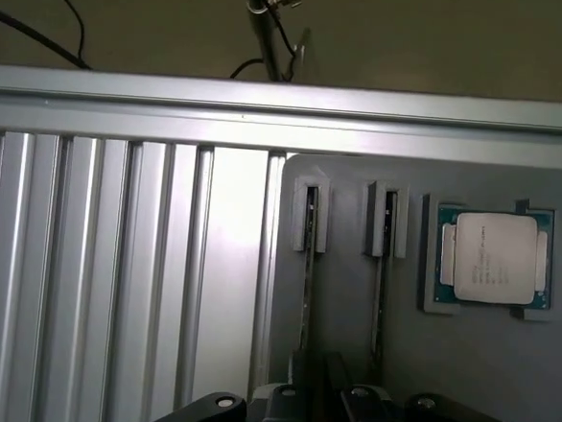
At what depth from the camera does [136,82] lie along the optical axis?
20.6cm

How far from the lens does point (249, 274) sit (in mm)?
198

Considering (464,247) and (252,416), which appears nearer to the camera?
(252,416)

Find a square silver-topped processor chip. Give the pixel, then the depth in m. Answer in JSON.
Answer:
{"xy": [495, 259], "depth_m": 0.170}

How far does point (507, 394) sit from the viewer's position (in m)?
0.178

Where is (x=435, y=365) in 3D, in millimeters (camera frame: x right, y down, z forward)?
(76, 76, 181)

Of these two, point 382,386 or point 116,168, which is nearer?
point 382,386

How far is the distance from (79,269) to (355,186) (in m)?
0.154

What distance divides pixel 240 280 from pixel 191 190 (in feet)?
0.180

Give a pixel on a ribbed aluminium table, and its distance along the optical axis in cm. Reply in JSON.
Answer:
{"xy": [105, 274], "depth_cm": 20.4}

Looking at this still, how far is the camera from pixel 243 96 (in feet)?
0.670

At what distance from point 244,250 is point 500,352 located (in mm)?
137

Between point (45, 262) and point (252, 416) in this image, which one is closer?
point (252, 416)

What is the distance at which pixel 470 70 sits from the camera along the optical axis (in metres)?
1.010

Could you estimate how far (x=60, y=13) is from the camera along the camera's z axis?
1092 mm

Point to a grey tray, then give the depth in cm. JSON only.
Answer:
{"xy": [350, 309], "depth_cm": 18.4}

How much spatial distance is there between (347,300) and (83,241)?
0.473ft

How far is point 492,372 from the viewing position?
7.05 inches

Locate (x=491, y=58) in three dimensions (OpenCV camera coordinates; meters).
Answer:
(0.567, -0.412, 1.011)

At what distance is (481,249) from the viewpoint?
0.171 m
